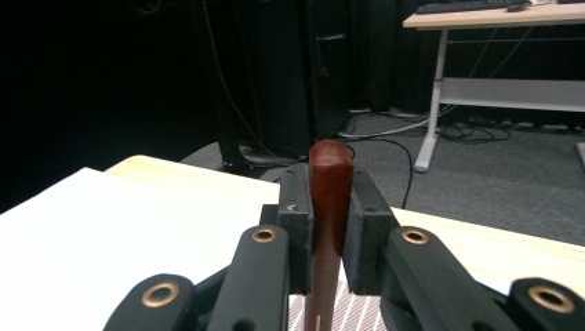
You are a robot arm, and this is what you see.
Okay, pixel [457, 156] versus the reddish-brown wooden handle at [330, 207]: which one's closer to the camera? The reddish-brown wooden handle at [330, 207].
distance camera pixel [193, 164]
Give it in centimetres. 154.0 cm.
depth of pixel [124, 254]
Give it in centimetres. 36.1 cm.
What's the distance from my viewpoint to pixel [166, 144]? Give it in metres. 1.416 m.
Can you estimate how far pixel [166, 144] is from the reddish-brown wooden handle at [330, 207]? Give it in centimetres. 146.7 cm.
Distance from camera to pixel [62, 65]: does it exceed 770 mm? Yes.
